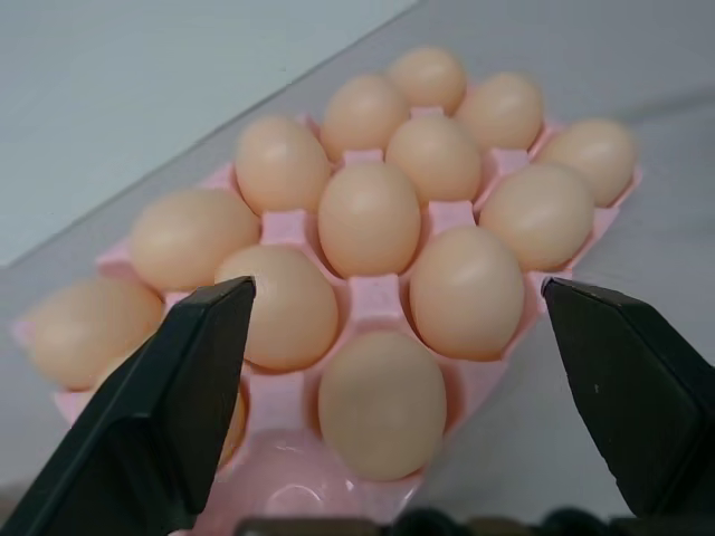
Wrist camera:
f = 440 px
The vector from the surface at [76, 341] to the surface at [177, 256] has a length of 3.9 centimetres.
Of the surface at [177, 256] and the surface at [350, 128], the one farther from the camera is the surface at [350, 128].
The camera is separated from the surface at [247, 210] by 17.1 centimetres.
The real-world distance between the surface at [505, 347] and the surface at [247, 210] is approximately 10.7 centimetres.
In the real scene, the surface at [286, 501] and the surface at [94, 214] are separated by 16.8 centimetres, point to point.
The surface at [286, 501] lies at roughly 12.7 centimetres from the camera.
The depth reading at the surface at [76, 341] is 13.1 centimetres.
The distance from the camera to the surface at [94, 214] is 21.3 centimetres.
